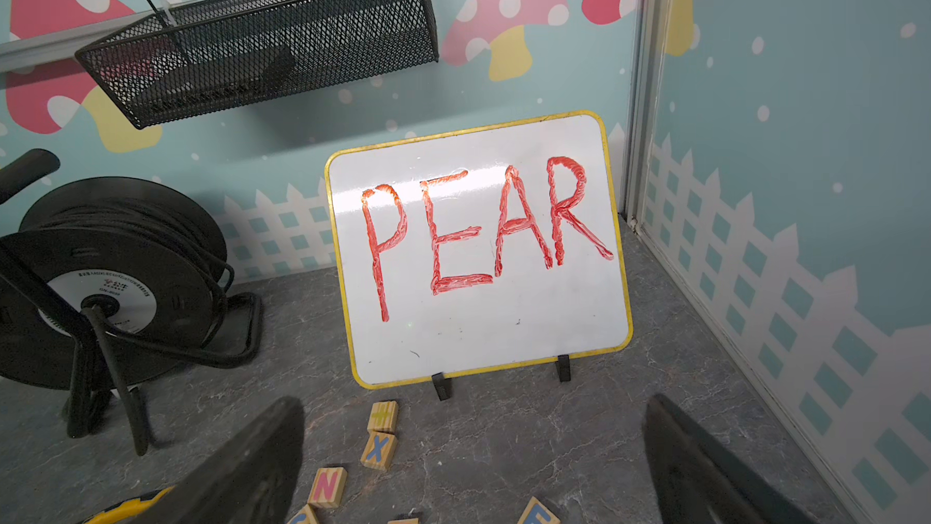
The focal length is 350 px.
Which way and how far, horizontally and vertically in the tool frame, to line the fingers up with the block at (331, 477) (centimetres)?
left by 15.4 / down by 30.5
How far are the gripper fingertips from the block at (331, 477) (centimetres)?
37.6
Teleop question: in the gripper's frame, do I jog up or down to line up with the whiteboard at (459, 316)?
down
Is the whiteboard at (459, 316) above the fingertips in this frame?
yes
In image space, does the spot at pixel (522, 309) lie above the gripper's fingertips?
yes
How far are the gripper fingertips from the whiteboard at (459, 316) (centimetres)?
34.5
